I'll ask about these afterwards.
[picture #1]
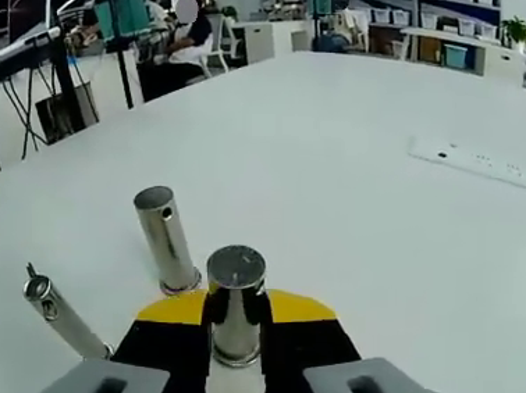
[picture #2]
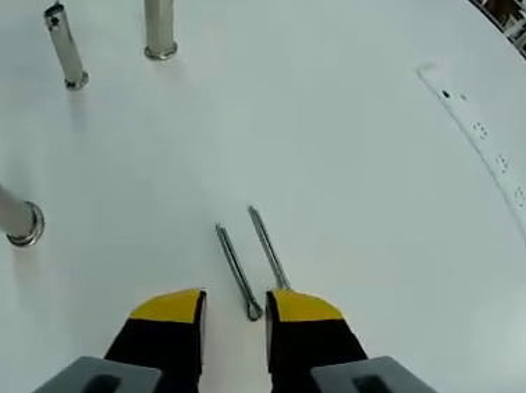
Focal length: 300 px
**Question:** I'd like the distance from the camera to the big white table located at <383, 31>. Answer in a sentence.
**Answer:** In camera coordinates, the big white table located at <383, 31> has a depth of 27.5 cm.

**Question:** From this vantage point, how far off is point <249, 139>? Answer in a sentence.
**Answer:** The camera is separated from point <249, 139> by 17.4 cm.

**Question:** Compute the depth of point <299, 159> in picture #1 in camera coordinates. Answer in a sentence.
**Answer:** Point <299, 159> in picture #1 has a depth from the camera of 28.3 cm.

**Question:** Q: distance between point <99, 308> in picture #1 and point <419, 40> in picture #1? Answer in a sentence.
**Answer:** A string stretched from point <99, 308> in picture #1 to point <419, 40> in picture #1 would measure 484.1 cm.

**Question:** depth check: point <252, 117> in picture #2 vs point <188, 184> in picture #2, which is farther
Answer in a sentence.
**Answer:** Between point <252, 117> in picture #2 and point <188, 184> in picture #2, the greater distance from the camera belongs to point <252, 117> in picture #2.

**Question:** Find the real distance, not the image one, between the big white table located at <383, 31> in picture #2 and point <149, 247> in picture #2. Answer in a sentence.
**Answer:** distance from the big white table located at <383, 31> in picture #2 to point <149, 247> in picture #2 is roughly 31.7 cm

